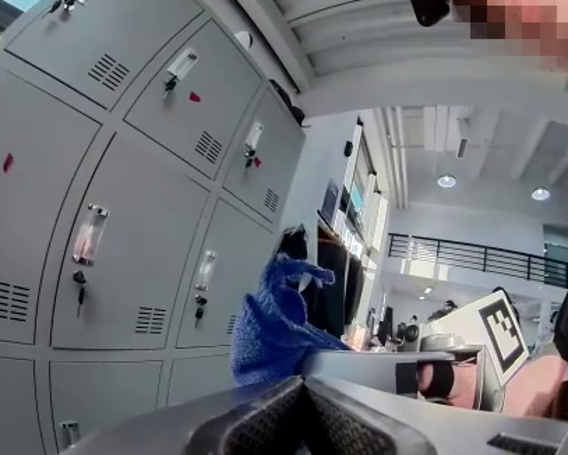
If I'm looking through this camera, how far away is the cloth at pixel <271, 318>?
Roughly 105 mm from the viewpoint.
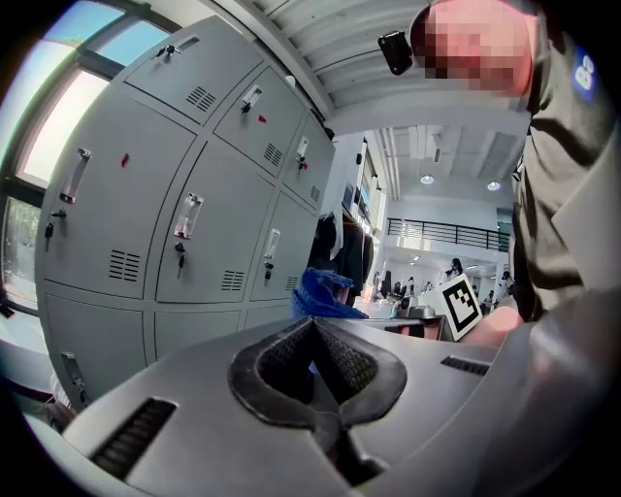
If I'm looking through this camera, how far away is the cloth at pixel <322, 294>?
Roughly 160 mm from the viewpoint.
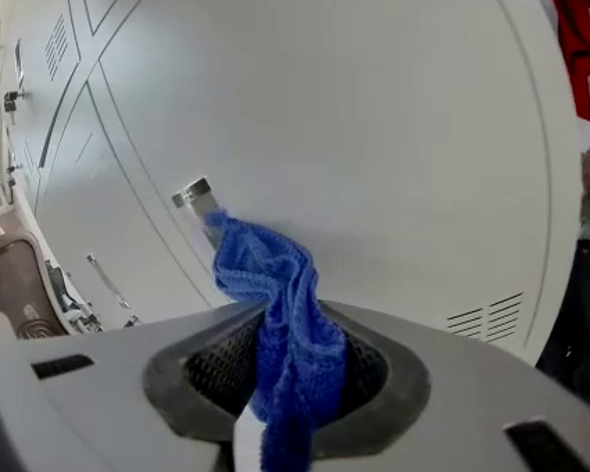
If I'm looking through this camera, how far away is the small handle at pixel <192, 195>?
Roughly 152 mm from the viewpoint.
